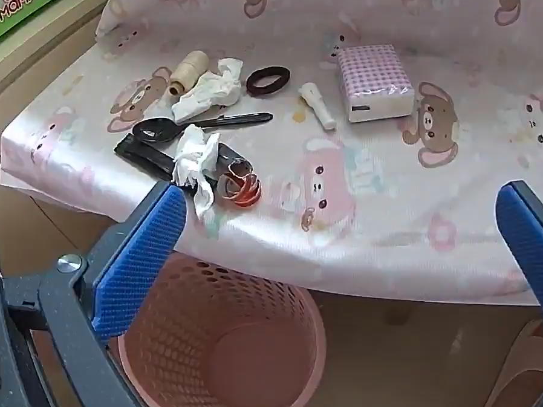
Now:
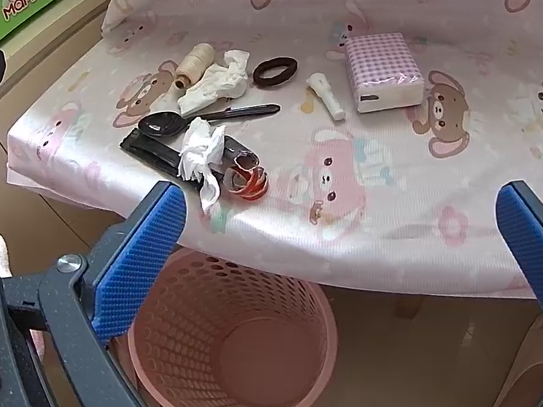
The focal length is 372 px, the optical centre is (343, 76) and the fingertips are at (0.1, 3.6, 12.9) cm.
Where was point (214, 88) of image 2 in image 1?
[208, 96]
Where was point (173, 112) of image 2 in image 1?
[167, 119]
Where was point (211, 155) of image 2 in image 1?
[205, 161]
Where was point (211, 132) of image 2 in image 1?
[206, 139]
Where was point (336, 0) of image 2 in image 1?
[329, 10]
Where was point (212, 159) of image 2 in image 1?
[206, 166]
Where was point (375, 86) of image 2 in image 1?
[366, 96]
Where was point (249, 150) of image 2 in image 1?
[243, 158]
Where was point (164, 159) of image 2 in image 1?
[158, 165]
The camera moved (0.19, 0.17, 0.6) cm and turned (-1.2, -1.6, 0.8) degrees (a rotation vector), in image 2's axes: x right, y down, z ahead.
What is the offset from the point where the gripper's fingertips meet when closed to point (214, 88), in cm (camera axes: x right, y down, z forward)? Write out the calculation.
Same point in image 1: (208, 96)
Lens distortion: small
Corrected for the turn = (208, 96) rotated by (1.2, 1.6, -0.8) degrees = (220, 90)
Shift in x = 220 - 214 = 6 px, too small to triangulate
Depth: about 29.9 cm
Right of the camera: about -10.7 cm
Down from the camera: about 1.0 cm
From the fingertips = (right, down, depth) - fingertips = (-10.7, 1.0, 29.9) - (0.1, 3.6, 12.9) = (-10.8, -2.6, 17.0) cm
Between the fingers? no
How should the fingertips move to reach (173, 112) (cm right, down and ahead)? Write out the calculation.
Same point in image 1: (167, 119)
Lens distortion: too large to triangulate
Depth: about 28.5 cm
Right of the camera: about -14.1 cm
Down from the camera: about 3.0 cm
From the fingertips = (right, down, depth) - fingertips = (-14.1, 3.0, 28.5) - (0.1, 3.6, 12.9) = (-14.2, -0.6, 15.6) cm
Between the fingers? no
